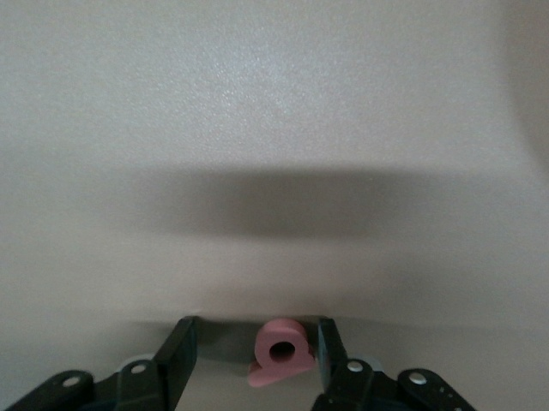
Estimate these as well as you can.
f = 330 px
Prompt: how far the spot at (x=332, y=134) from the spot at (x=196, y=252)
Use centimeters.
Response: 8

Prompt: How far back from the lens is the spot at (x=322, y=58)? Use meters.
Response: 0.13

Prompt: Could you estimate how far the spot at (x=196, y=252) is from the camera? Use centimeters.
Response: 15

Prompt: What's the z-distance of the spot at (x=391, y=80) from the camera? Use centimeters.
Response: 13

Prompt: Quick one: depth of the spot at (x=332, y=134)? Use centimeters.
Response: 14

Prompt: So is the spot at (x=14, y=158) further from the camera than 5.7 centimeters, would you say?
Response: yes

